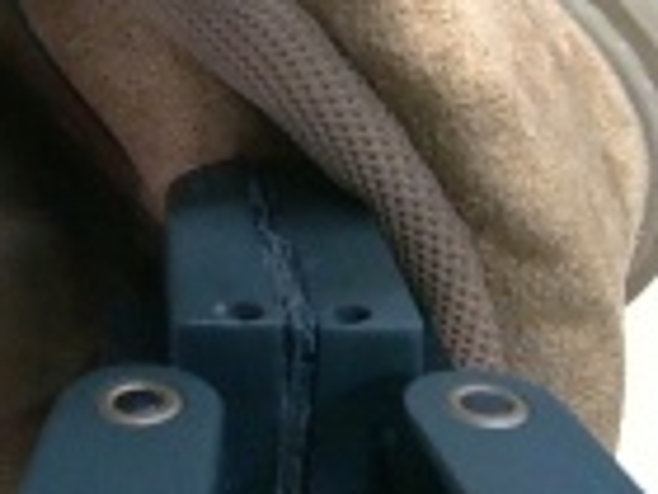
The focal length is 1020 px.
Pixel (x=538, y=190) is at a depth of 105mm.
The distance between the camera and pixel (x=368, y=214) comes out to 104mm.
Pixel (x=317, y=411) lies at roughly 87mm from the camera.
The z-distance from the camera to pixel (x=453, y=119) is 100mm.
